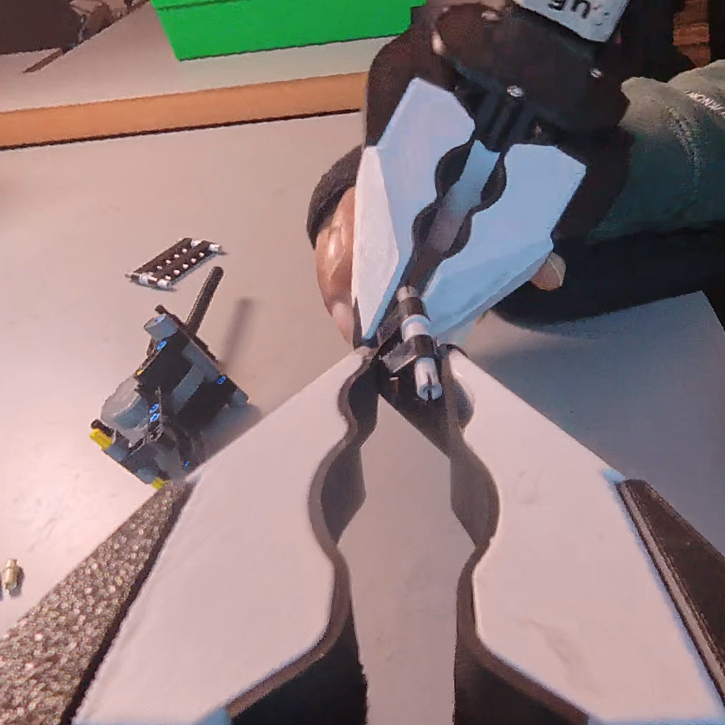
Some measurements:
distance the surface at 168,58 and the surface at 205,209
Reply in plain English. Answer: The distance is about 14.4 inches.
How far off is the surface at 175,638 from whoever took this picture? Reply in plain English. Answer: About 2.8 inches from the camera.
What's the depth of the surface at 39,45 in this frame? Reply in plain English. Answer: 38.4 inches from the camera.
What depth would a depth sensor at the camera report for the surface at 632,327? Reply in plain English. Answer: The surface at 632,327 sits about 12.6 inches away.
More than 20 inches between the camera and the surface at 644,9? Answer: yes
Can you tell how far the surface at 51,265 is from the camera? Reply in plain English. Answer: Looks like 19.2 inches.
